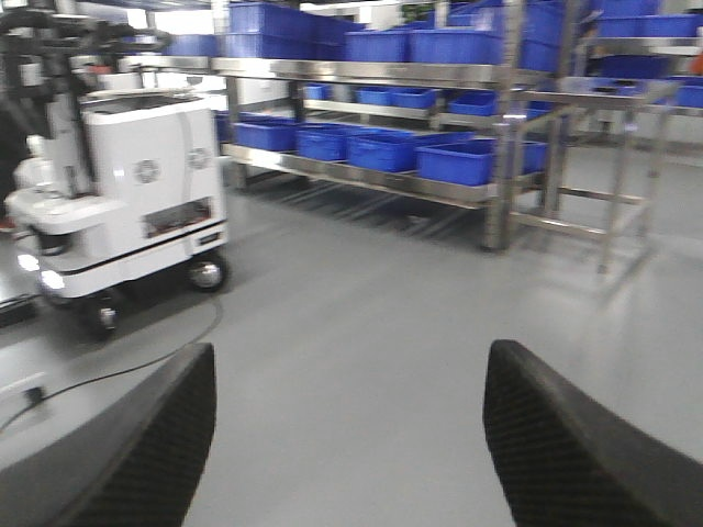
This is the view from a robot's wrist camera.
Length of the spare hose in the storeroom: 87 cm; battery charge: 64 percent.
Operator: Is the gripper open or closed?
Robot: It is open.
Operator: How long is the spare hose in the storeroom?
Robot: The spare hose in the storeroom is 87 cm long.
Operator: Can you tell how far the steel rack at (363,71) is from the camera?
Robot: 2.69 m
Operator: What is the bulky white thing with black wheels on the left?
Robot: It looks like a wheeled mobile robot or machine with lights on it.
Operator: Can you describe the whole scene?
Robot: The view shows a wide, smooth grey floor in an indoor space, with two dark gripper fingers at the bottom. Metal shelving filled with containers stands at the back, and a white wheeled machine is on the left with a cable on the floor nearby.
